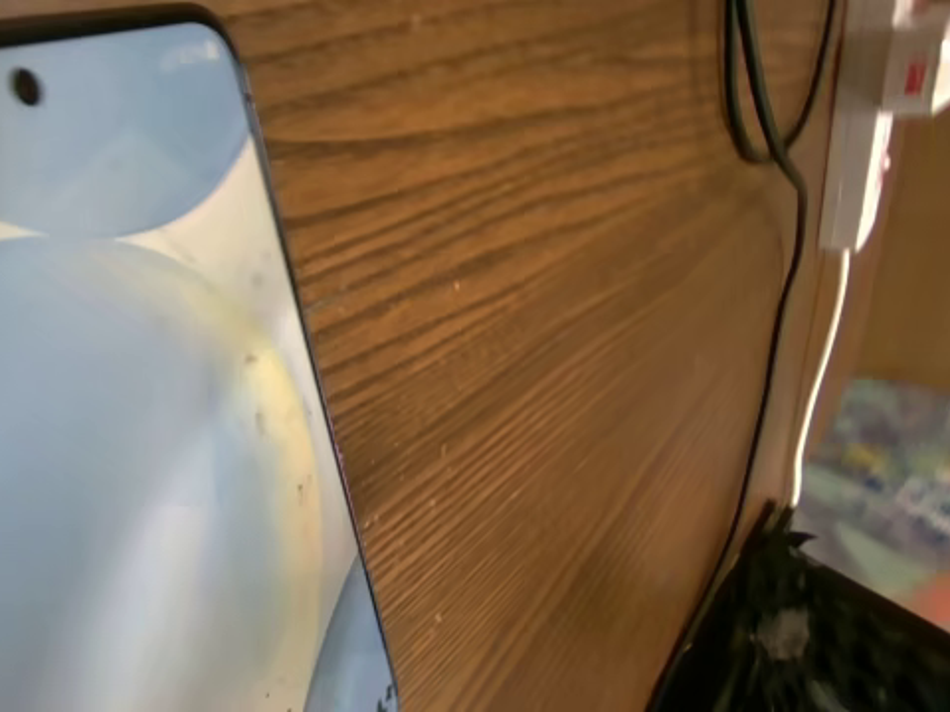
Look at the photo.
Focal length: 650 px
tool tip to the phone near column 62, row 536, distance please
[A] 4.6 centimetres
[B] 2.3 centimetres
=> A
